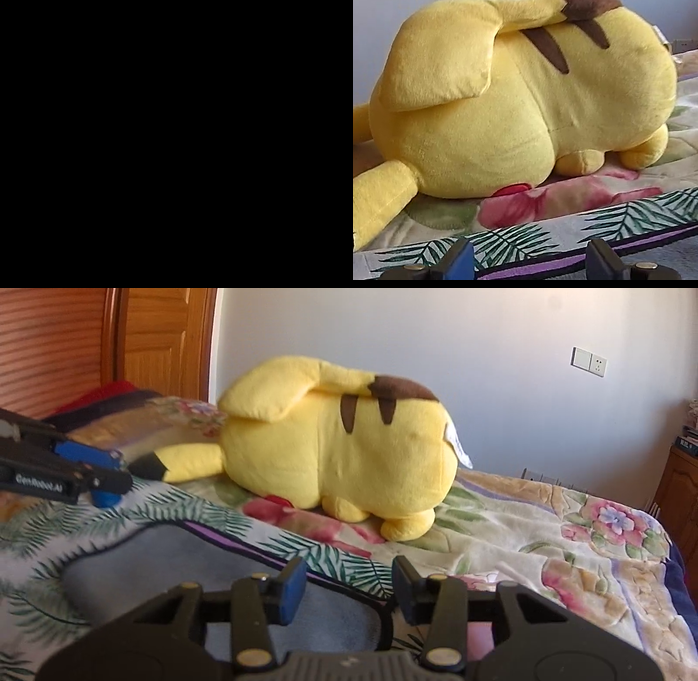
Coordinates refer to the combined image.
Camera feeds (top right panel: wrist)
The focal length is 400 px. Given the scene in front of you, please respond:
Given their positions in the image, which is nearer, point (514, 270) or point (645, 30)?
point (514, 270)

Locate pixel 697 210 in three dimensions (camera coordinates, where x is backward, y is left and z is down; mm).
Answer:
(-369, -174, 70)

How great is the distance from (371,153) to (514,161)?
247mm

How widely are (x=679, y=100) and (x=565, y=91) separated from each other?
0.301 meters

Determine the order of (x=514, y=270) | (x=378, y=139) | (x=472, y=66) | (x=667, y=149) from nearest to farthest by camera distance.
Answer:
(x=514, y=270) < (x=472, y=66) < (x=378, y=139) < (x=667, y=149)

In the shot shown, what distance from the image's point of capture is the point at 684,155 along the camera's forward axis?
0.502 m

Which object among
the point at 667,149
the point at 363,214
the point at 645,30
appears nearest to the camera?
the point at 363,214

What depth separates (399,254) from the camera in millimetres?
347

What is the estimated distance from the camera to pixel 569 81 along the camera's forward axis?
0.449m

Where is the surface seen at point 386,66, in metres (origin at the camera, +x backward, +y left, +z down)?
(-0.382, 0.141, -0.075)

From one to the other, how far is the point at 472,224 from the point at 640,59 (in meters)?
0.268

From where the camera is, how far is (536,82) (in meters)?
0.445

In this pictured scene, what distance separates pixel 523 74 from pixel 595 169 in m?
0.146

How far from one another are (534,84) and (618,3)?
0.164 meters

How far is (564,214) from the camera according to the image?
0.409 m

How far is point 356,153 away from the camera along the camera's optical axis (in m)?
0.559

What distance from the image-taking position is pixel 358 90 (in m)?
1.431

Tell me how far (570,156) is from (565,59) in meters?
0.115

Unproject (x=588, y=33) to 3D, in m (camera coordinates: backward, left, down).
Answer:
(-0.453, -0.074, -0.127)

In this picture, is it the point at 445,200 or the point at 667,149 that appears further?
the point at 667,149

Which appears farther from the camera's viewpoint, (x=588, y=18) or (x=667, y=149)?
(x=667, y=149)

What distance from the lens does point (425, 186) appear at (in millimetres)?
416

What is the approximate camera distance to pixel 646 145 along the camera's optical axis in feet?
1.630
